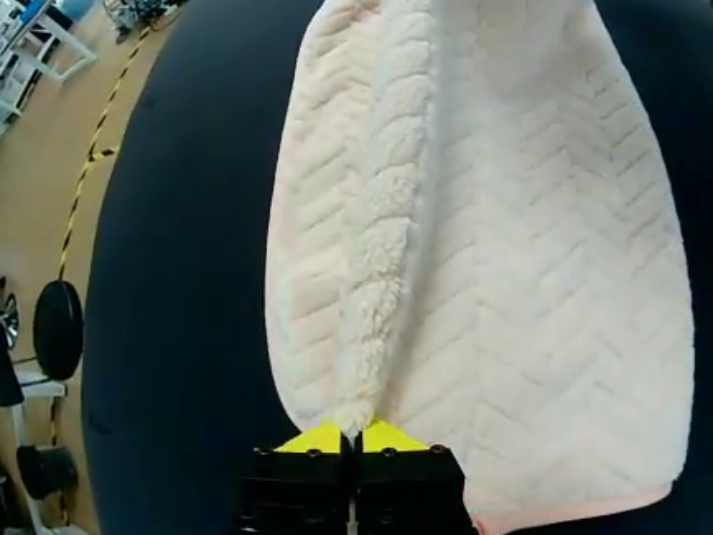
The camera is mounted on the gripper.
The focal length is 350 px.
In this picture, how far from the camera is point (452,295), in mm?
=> Approximately 131 mm.
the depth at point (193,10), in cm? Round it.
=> Approximately 27 cm.
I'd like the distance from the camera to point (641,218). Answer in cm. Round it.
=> Approximately 13 cm.
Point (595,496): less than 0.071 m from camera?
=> No.
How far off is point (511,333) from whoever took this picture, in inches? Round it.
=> Approximately 5 in.
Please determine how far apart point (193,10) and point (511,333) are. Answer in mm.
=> Approximately 407 mm.
